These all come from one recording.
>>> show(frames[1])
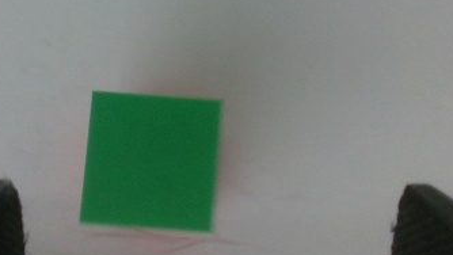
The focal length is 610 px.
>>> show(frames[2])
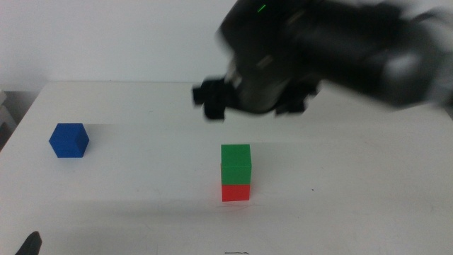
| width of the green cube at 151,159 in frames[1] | 5.2 cm. |
